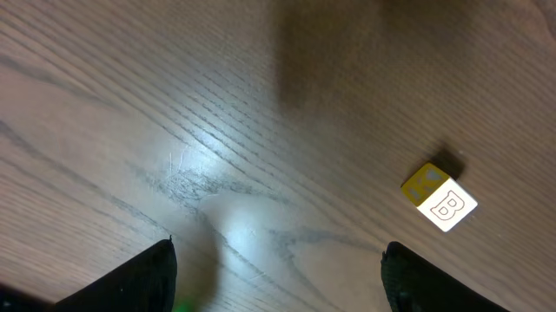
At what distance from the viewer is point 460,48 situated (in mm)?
183

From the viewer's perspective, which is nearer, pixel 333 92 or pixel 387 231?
pixel 333 92

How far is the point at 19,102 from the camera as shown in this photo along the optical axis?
0.639 ft

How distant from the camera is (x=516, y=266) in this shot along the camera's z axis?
23.8 centimetres

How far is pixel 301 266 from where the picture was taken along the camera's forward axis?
0.24 meters

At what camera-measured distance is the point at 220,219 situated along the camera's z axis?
0.22m

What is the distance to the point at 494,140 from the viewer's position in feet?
0.67

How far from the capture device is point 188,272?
0.24m

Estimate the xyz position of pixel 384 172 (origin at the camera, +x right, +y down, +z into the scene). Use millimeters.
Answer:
(78, 11, 211)

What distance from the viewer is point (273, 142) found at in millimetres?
203

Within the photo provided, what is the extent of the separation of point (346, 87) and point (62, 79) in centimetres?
19.3

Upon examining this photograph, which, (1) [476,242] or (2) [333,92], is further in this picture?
(1) [476,242]

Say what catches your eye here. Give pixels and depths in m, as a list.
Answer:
- single block [440,198]: 0.185 m

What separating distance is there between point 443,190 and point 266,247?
0.14 metres

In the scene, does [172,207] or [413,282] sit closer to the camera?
[413,282]

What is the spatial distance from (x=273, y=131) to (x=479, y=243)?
0.20m

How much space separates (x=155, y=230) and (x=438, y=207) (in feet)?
0.69

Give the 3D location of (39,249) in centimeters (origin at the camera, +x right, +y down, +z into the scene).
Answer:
(-20.1, 7.8, 23.4)
